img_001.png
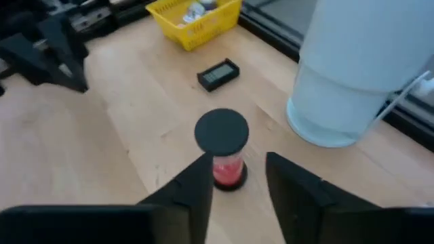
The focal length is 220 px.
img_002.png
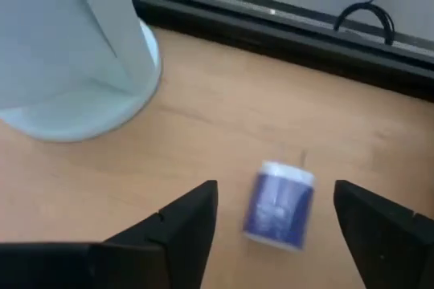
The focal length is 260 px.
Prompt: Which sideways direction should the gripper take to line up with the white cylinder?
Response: left

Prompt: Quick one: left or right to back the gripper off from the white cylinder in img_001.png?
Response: left

